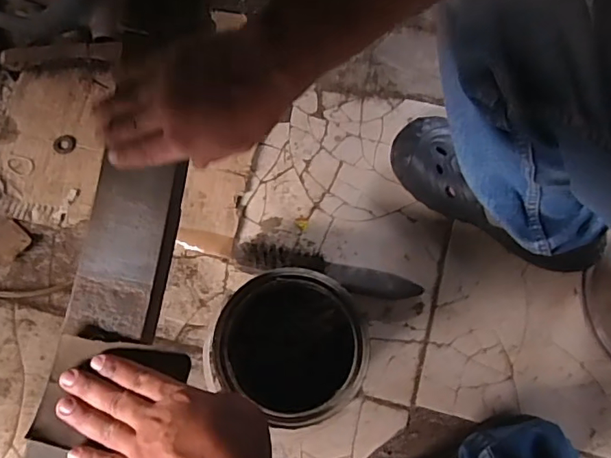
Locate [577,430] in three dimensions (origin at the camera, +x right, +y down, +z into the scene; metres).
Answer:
(0.324, 0.241, 0.625)

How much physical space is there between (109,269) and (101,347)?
6.3 cm

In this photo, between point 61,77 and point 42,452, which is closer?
point 42,452

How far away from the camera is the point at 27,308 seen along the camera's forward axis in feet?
2.17

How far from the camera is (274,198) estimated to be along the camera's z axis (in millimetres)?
705

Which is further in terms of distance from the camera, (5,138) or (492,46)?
(5,138)

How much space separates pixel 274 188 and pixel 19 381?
39.9 cm

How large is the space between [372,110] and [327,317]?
0.30 m

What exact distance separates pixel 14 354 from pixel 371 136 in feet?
1.77

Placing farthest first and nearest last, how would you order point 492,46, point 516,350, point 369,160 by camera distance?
point 369,160 > point 516,350 > point 492,46

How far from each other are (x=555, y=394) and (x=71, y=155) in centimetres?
68.3

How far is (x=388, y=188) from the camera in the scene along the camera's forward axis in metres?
0.70

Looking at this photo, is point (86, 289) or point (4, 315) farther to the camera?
point (4, 315)

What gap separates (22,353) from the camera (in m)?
0.65

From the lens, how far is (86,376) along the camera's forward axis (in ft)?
1.28

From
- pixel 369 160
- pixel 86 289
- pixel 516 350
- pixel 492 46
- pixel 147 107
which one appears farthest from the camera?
pixel 369 160

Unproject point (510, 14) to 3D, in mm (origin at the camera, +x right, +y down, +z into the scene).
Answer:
(127, -133, 326)

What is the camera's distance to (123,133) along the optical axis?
15.55 inches

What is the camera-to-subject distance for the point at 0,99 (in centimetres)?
71.9

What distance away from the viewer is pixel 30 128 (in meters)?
0.70

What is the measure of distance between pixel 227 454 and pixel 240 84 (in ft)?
0.75

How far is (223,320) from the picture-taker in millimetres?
518

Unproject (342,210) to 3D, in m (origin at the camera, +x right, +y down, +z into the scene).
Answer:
(0.049, -0.025, 0.695)
